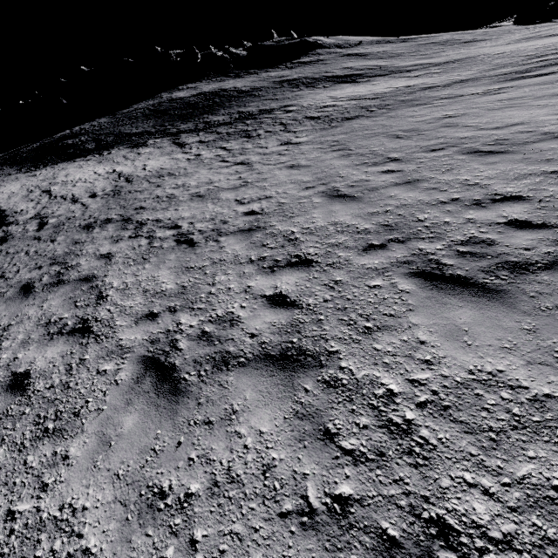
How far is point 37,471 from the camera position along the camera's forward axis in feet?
9.75

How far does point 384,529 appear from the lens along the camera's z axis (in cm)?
199

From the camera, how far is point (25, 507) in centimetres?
269

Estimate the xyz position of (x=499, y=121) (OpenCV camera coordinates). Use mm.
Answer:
(7471, -5341, 9469)

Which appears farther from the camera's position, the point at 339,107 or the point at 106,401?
the point at 339,107

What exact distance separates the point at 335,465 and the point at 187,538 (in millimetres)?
1301

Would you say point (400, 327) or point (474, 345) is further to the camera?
point (400, 327)

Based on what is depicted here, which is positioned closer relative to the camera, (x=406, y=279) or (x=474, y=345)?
(x=474, y=345)

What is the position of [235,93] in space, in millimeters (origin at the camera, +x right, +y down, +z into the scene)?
(-5496, -23595, 35531)

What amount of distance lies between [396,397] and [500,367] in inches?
41.9

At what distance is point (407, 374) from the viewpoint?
289 cm

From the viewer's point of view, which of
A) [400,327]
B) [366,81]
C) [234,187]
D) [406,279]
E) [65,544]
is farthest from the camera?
[366,81]

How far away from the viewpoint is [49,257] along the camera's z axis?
8.60 metres

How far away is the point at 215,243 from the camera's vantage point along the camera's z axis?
6633 millimetres

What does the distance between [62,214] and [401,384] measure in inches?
626

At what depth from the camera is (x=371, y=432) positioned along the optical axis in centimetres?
252

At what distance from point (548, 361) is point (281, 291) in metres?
3.21

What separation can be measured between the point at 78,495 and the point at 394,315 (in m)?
3.87

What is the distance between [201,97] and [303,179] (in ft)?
120

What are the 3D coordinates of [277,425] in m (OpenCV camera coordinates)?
(-0.01, 1.45, 2.78)

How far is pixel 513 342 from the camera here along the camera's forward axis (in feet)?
9.56

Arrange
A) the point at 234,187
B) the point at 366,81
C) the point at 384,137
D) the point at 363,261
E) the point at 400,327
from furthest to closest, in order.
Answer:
the point at 366,81
the point at 384,137
the point at 234,187
the point at 363,261
the point at 400,327

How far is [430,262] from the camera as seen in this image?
4266mm
